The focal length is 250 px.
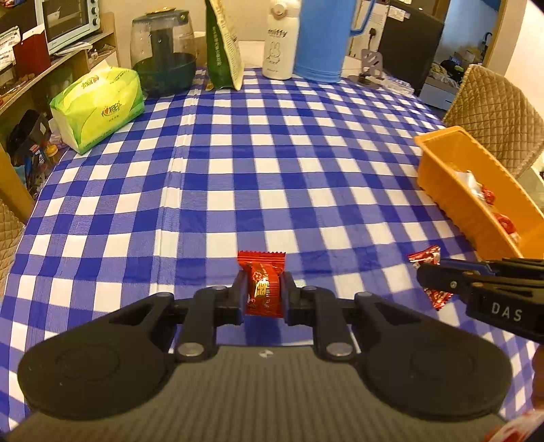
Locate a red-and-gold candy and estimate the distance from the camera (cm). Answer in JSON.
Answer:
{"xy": [264, 286], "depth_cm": 14.4}

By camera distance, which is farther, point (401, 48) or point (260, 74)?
point (401, 48)

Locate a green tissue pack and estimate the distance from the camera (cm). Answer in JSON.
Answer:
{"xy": [99, 105], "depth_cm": 28.2}

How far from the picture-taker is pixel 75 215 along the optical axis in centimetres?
23.4

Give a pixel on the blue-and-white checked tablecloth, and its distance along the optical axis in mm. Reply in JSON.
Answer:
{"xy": [258, 163], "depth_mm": 311}

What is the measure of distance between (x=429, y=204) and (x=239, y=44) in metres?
0.736

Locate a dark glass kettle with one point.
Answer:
(163,58)

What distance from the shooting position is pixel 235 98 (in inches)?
16.41

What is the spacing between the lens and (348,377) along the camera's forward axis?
49 mm

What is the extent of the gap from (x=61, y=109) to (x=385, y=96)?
0.677 m

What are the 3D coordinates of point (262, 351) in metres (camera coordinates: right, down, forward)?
(-0.001, 0.036, 0.060)

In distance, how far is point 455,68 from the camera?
2.351 m

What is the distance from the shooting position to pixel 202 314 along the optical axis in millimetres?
78

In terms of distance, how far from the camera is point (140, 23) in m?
0.300

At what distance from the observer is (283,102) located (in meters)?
0.422

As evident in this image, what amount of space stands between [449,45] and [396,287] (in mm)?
4850

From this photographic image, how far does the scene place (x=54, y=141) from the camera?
341mm

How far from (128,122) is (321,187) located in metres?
0.317

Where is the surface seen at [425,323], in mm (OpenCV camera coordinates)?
(51, 34, 63)

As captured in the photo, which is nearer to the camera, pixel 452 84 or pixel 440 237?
pixel 440 237

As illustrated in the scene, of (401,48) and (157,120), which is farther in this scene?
(401,48)
